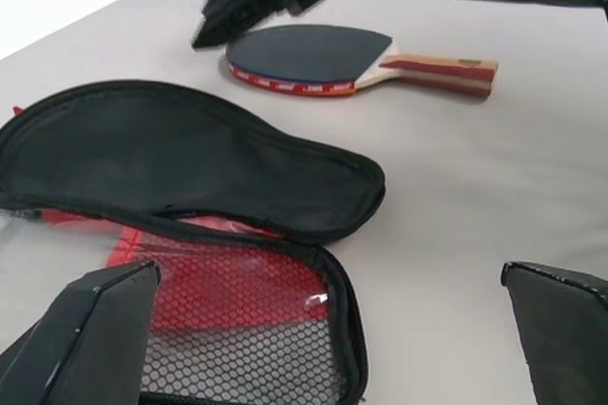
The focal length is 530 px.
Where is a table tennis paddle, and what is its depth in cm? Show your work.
Location: (299, 58)
Opposite edges: (227, 59), (493, 61)
Size in the image = sqrt((493 - 227)**2 + (61 - 59)**2) = 266 px
Real size ~ 24.2 cm
Depth = focal length * real size / size in the image = 530 * 24.2 / 266 = 48.2 cm
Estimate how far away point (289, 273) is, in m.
0.284
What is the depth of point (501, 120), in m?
0.408
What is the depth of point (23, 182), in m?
0.351
